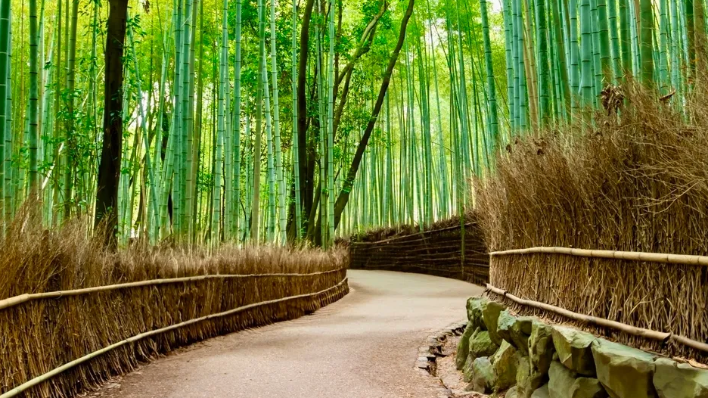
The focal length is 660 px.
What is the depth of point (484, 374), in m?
3.83
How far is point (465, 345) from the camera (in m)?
4.60
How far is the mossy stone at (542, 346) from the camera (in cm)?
292.8
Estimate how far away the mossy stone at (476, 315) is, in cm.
452.3
